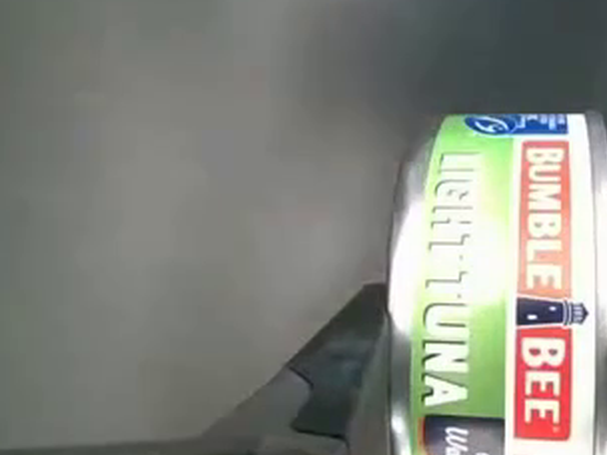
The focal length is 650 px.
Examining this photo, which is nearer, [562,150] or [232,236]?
[562,150]

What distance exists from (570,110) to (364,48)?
0.102m

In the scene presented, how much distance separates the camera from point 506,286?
85mm

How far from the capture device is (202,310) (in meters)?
0.269

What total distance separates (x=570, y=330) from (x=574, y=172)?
2.4cm

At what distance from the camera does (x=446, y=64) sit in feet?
0.980

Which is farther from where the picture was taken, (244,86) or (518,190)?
(244,86)

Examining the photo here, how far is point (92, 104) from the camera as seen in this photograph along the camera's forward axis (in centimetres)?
29.1

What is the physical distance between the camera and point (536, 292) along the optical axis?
8.4 cm

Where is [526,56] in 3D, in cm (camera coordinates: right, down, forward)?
(10.8, -8.3, 30.1)

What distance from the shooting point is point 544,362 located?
8.2 cm

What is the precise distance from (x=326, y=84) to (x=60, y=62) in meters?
0.110

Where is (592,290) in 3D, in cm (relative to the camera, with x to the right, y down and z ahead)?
(3.8, 0.9, 8.2)

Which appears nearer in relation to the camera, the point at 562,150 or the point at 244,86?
the point at 562,150

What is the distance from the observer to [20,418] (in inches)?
10.20

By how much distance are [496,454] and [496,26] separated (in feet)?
0.867

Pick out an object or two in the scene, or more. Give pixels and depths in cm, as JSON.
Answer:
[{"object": "tuna tin", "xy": [510, 332], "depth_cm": 8.4}]

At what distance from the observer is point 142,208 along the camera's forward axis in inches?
11.00
